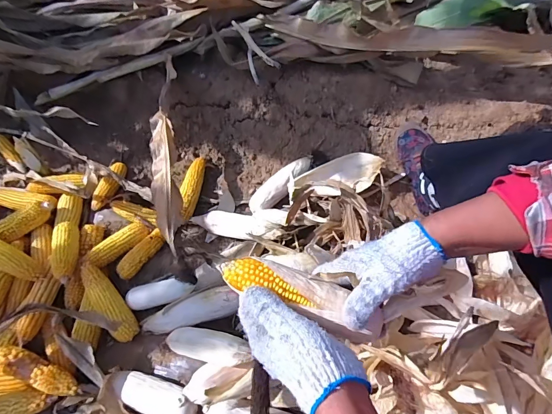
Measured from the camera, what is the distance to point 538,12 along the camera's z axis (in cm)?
91.2

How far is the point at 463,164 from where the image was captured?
569 mm

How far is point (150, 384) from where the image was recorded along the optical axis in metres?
0.657

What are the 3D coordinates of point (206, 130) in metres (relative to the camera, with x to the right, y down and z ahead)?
(-0.195, -0.215, 0.976)

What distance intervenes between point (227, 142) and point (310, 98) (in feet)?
0.832

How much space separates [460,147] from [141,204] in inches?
28.55

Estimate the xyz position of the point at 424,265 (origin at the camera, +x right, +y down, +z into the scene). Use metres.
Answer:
(0.145, 0.057, 0.339)

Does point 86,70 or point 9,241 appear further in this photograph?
point 86,70

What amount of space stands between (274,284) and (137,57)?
824 millimetres

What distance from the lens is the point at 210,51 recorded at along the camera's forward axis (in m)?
0.938

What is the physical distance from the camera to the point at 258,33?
3.105ft

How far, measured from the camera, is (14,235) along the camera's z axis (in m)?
0.799

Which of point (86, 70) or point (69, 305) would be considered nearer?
point (69, 305)

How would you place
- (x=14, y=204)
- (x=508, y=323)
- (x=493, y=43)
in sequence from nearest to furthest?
(x=508, y=323) → (x=493, y=43) → (x=14, y=204)

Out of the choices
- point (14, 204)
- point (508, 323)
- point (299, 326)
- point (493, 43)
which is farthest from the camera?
point (14, 204)

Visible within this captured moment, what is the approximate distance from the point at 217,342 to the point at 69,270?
356mm

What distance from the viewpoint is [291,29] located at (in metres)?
0.926

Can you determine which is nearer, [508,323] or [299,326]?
[299,326]

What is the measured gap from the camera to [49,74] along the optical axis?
2.895 feet

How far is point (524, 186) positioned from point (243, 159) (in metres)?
0.696

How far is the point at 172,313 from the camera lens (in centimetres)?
70.5

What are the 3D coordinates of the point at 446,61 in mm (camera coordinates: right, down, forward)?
(457, -390, 928)

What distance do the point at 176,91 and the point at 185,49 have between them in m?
0.112
